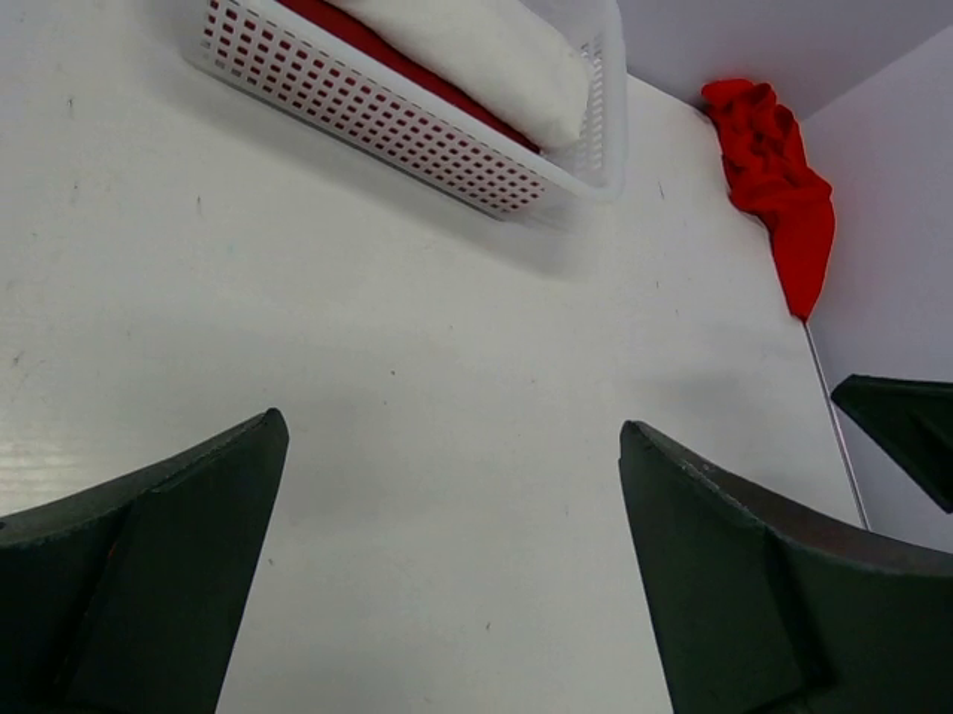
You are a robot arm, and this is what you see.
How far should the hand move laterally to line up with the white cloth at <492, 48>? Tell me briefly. From here, 14 mm right.
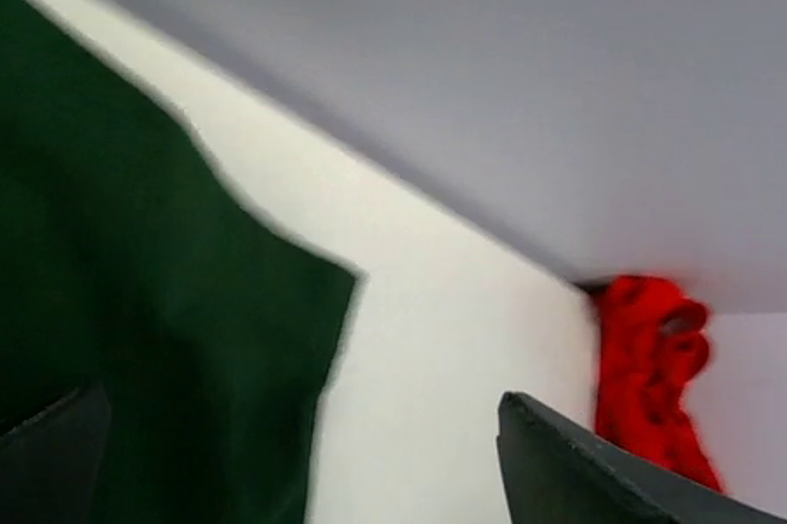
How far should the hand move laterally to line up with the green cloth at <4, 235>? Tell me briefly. From here, 60 mm left.
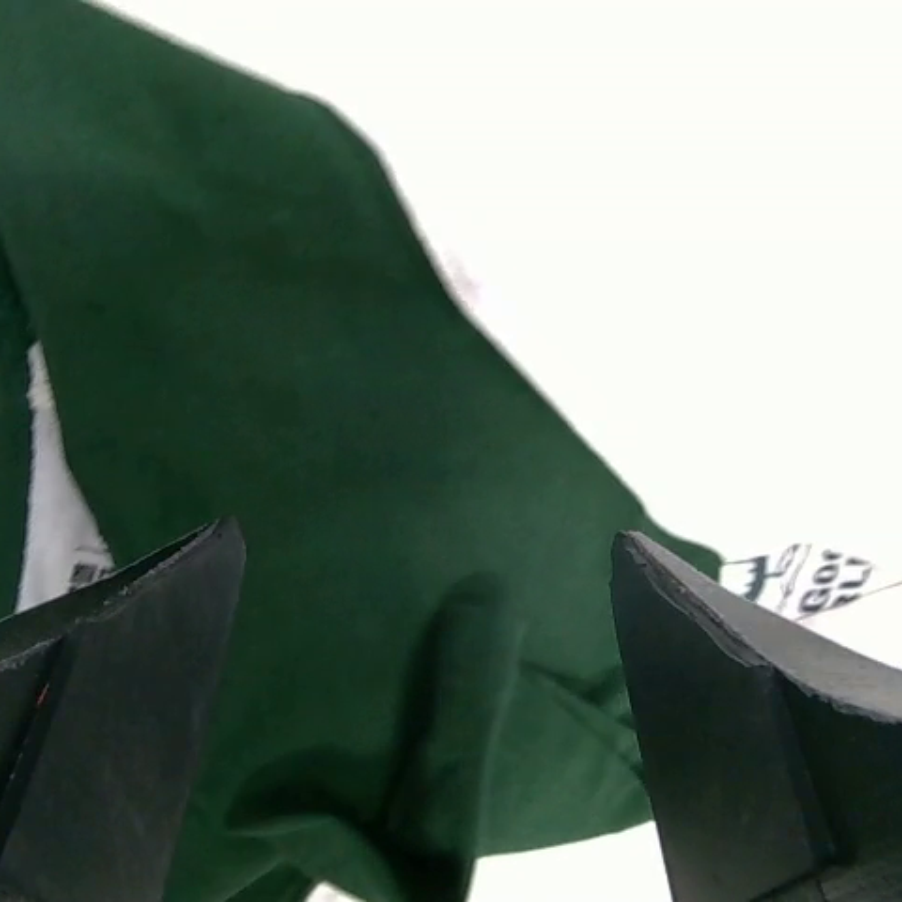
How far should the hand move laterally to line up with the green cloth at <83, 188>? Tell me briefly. From here, 66 mm left.
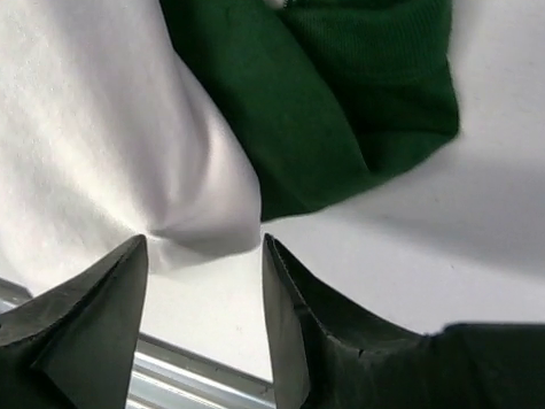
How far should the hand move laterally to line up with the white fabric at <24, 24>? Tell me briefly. From here, 51 mm left.
